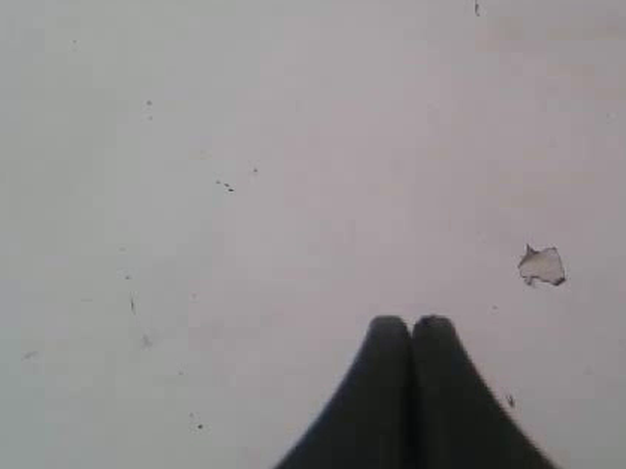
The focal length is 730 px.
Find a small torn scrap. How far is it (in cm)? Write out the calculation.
Location: (541, 266)
Opposite edges: (519, 265), (562, 265)
Size in the image = 562 - 519 = 43 px
Physical size ≈ 2.0 cm
Depth = focal length × physical size / size in the image = 730 × 2.0 / 43 = 34.0 cm
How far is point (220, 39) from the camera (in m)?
0.40
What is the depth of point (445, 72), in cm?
41.1
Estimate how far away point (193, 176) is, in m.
0.32
